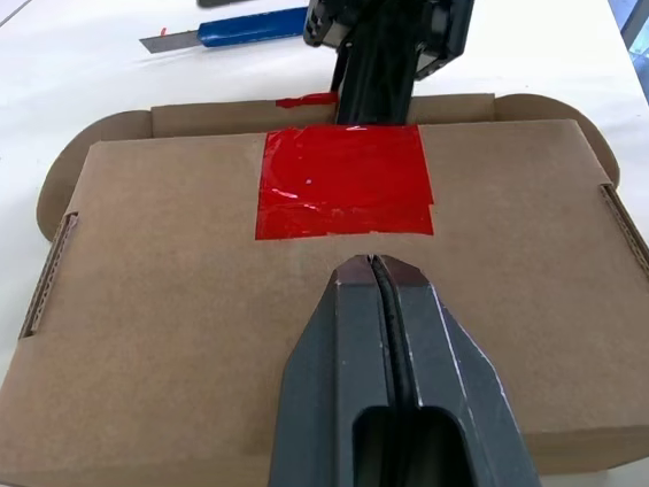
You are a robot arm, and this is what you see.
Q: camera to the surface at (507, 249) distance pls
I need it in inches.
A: 4.4
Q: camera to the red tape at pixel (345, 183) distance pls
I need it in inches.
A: 4.9
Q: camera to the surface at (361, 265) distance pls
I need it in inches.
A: 3.2
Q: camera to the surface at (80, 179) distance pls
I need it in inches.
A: 5.0
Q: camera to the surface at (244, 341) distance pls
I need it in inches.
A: 3.8
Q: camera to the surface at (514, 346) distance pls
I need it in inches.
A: 3.7
